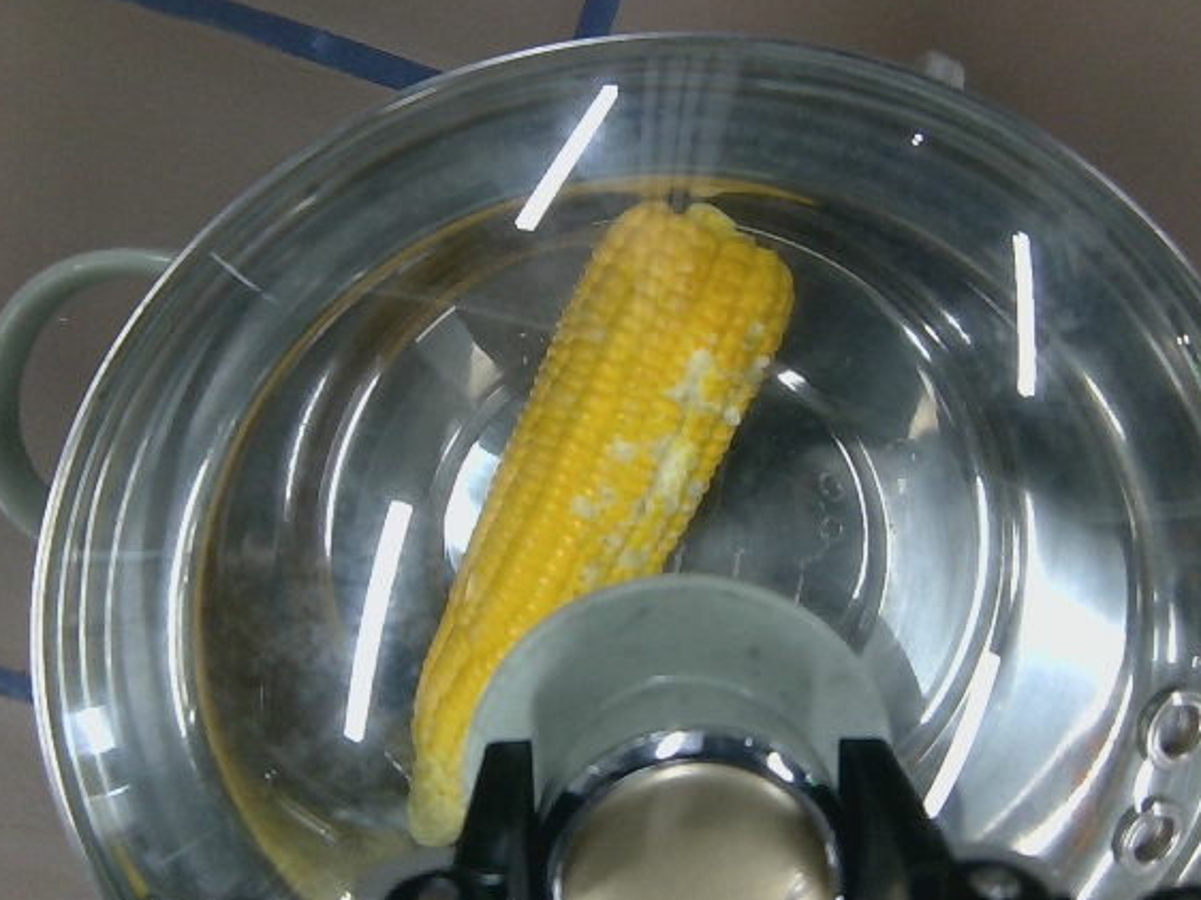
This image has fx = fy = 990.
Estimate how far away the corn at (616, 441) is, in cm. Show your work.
True size: about 16.9 cm
Endpoints: (423, 840), (725, 217)
Size in the image = sqrt((725 - 423)^2 + (840 - 217)^2) = 692 px
Distance from the camera = focal length * true size / size in the image = 990 * 16.9 / 692 = 24.2 cm
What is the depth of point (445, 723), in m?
0.246
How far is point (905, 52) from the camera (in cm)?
30.4
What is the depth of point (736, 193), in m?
0.208
